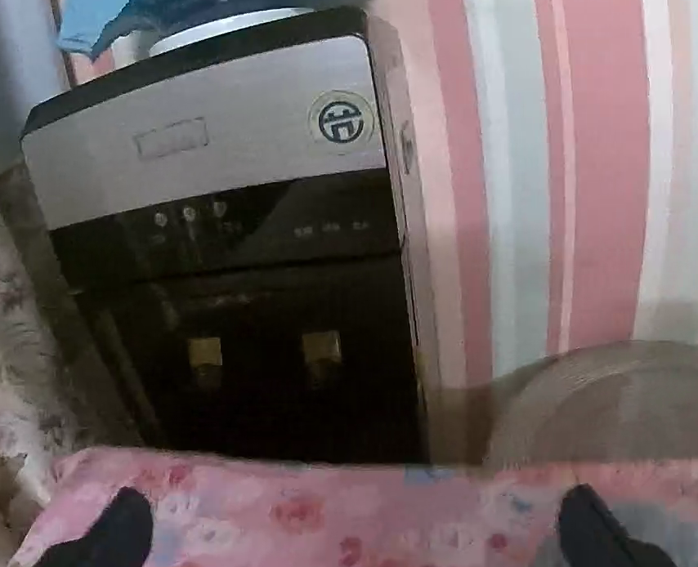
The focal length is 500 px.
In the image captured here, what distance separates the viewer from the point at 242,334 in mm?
524

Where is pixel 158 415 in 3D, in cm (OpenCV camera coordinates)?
(-23.6, 15.7, 57.5)

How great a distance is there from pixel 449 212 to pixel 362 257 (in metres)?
0.334

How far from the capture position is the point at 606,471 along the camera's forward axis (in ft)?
0.925

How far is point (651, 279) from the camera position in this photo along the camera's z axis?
0.680 m

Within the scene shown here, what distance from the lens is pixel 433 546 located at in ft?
0.853

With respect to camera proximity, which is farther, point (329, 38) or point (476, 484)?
point (329, 38)

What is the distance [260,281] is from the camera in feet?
1.472

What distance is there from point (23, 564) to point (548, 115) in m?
0.750

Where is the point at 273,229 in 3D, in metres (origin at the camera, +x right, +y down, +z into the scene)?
(-0.062, -0.046, 0.415)

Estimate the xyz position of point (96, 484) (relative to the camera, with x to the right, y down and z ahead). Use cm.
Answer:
(-20.4, 15.4, 34.5)

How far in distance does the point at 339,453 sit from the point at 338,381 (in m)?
0.100

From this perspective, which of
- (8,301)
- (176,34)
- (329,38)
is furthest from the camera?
(8,301)

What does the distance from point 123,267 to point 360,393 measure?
0.896ft

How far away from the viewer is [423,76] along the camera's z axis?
63.1 centimetres

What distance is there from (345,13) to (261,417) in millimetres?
434

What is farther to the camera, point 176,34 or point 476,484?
point 176,34

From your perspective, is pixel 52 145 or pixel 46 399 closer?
pixel 52 145

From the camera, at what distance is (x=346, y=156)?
14.71 inches

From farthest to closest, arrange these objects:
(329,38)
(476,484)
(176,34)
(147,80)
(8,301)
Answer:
(8,301)
(176,34)
(147,80)
(329,38)
(476,484)

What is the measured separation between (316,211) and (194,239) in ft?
0.377

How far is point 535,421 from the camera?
0.615m

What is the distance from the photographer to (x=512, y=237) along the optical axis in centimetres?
70.6
